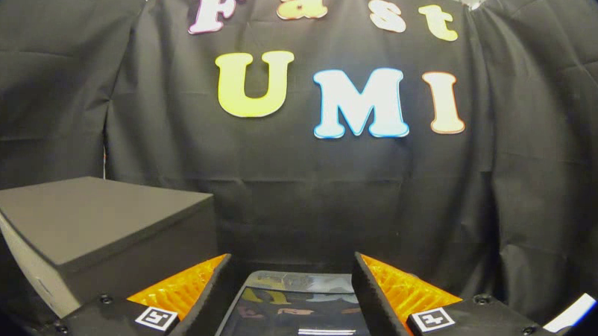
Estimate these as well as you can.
How far apart, point to point, are point x=356, y=226 and point x=233, y=206?
[A] 74.1 cm
[B] 39.1 cm
[C] 10.9 cm
[D] 20.6 cm
B
What's the length of the vector from point x=364, y=137 to point x=200, y=171?
[A] 52.4 cm
[B] 75.8 cm
[C] 36.2 cm
[D] 109.6 cm
A
Is point x=364, y=137 nearer than 42 cm to the camera or not?
[A] Yes
[B] No
B
Estimate the true distance between point x=366, y=21 and point x=400, y=9.
[A] 49.4 cm
[B] 77.3 cm
[C] 31.6 cm
[D] 20.2 cm
D
Point x=233, y=206 is how far from the camera?
[A] 46.1 cm
[B] 120.5 cm
[C] 194.8 cm
[D] 74.5 cm
D
how about point x=163, y=179, is it farther than 100 cm from the camera
[A] No
[B] Yes
A
What is the depth value of point x=400, y=9?
[A] 46.0 cm
[B] 30.2 cm
[C] 70.0 cm
C
Give me the range from the camera to point x=366, y=21.
[A] 69.0 cm
[B] 32.7 cm
[C] 145.8 cm
[D] 308.2 cm
A
